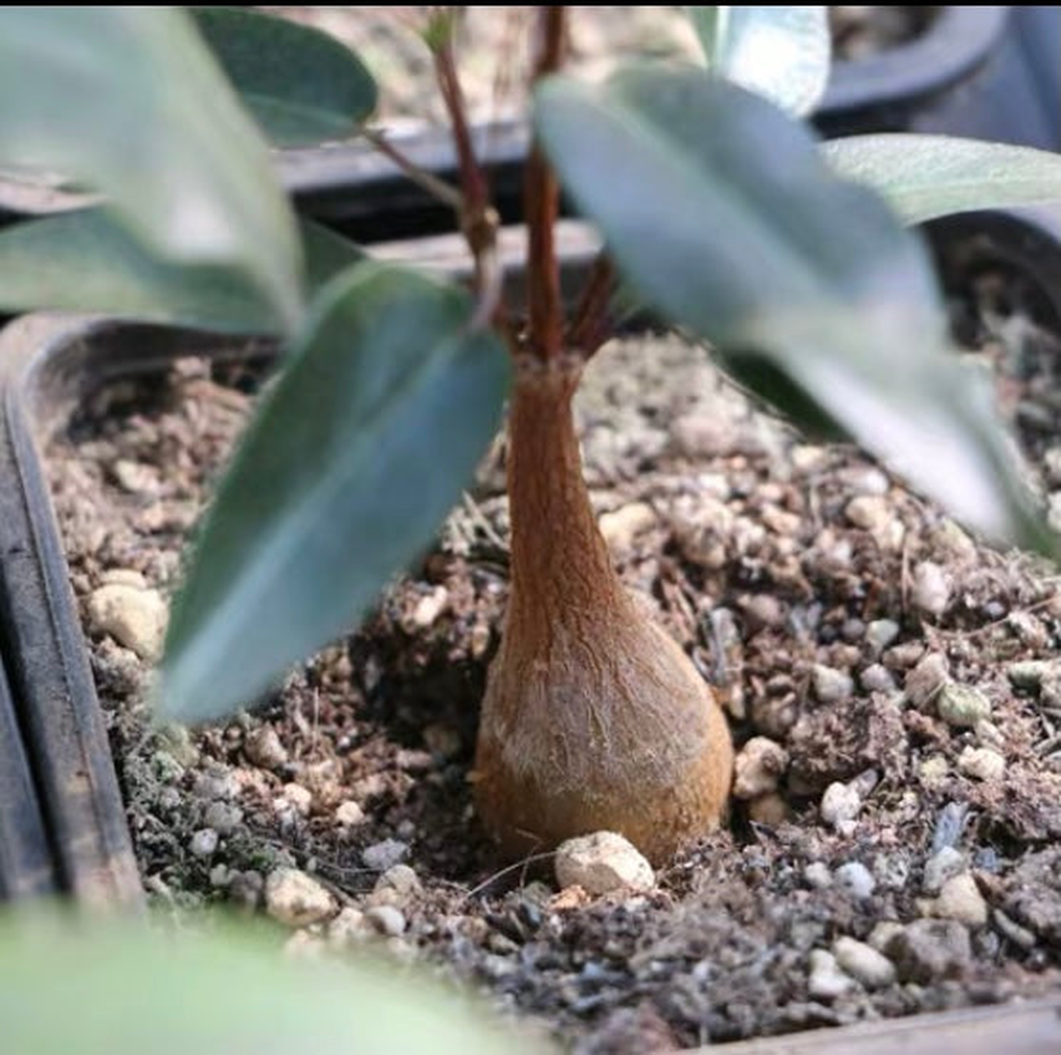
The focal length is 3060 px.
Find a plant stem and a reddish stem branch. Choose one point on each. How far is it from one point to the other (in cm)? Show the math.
Plant stem: pixel (543, 208), depth: about 23.9 cm
Reddish stem branch: pixel (473, 187), depth: about 23.6 cm
Difference in the image plane: about 0.6 cm
Depth difference = 23.9 - 23.6 = 0.3 cm
Straight-line distance = sqrt(difference in the image plane^2 + depth difference^2) = sqrt(0.6^2 + 0.3^2) = 0.7 cm
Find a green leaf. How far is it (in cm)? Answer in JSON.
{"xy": [783, 273], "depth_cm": 20.3}
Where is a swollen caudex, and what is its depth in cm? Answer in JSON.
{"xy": [587, 669], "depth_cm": 26.8}
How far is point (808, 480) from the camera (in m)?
0.32
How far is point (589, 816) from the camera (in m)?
0.27
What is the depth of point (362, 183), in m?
0.35
